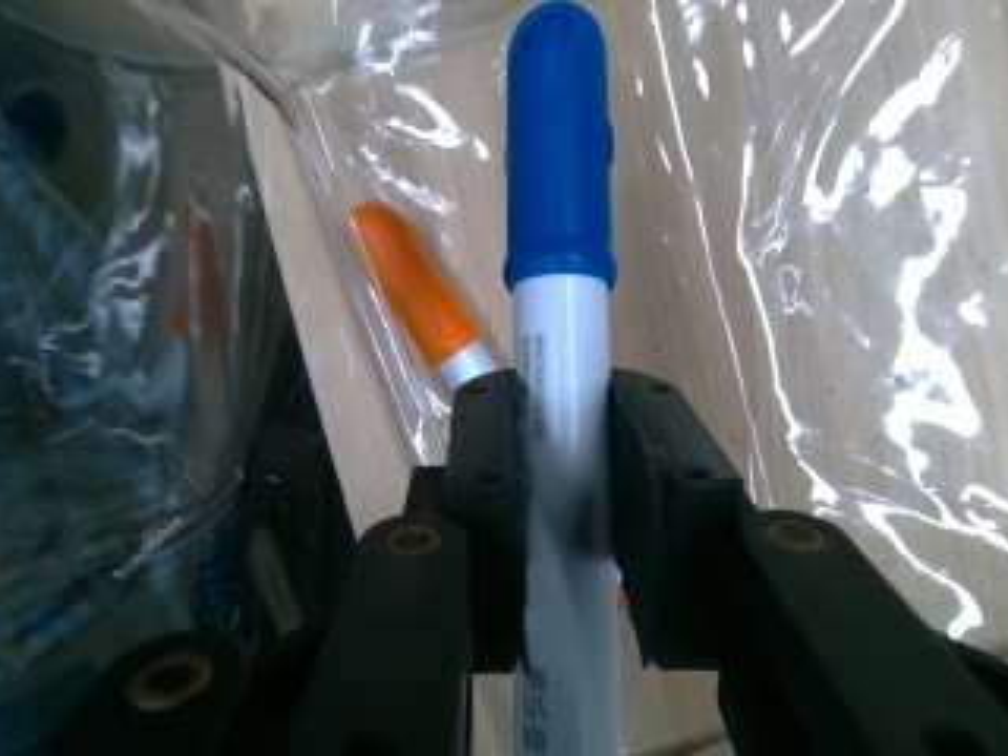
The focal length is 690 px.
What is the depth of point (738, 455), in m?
0.200
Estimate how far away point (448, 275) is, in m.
0.196
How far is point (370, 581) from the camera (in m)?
0.068
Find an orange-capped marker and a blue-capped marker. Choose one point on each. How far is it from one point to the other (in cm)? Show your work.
Orange-capped marker: pixel (426, 307), depth ≈ 18.6 cm
Blue-capped marker: pixel (562, 143), depth ≈ 12.3 cm
Gap in the image plane ≈ 3.9 cm
Depth gap = 18.6 − 12.3 = 6.3 cm
Distance = √(gap in the image plane² + depth gap²) = √(3.9² + 6.3²) = 7.4 cm
